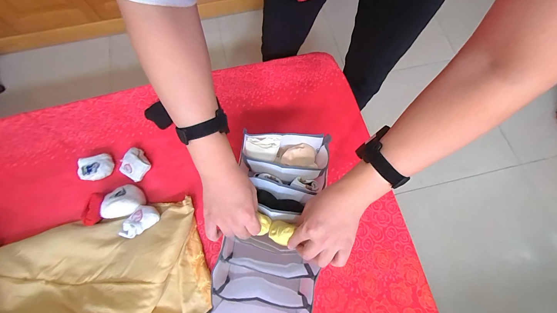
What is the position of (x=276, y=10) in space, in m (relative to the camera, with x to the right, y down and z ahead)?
(-0.005, -0.386, 0.624)

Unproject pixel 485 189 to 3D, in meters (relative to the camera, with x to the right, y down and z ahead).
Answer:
(0.985, 0.156, 1.126)

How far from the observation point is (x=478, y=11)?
0.974 metres

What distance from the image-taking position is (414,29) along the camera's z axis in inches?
21.37

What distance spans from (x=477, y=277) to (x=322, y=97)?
116.7 centimetres

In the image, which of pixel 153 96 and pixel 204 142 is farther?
pixel 153 96

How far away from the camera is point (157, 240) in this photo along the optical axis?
49.4 cm

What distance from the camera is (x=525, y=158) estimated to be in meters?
1.104

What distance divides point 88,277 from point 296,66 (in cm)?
69.9

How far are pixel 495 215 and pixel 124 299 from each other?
57.75 inches

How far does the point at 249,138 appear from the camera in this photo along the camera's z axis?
1.671 ft

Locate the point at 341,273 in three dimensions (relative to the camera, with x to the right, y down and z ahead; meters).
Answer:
(0.135, 0.253, 0.510)

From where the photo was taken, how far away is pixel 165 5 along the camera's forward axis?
261 millimetres

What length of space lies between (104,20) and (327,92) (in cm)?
139.8

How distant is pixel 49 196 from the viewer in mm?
584

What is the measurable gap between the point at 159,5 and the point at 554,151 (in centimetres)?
162.5

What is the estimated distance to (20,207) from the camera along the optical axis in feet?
1.861

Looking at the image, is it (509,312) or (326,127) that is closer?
(326,127)

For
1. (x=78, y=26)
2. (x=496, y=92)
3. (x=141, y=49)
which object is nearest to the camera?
(x=496, y=92)

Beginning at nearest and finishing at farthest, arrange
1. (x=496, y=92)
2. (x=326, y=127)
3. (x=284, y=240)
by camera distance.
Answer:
(x=496, y=92) → (x=284, y=240) → (x=326, y=127)

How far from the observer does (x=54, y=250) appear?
1.714 ft

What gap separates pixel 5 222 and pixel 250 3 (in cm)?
135.0

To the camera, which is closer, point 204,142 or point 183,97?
point 183,97
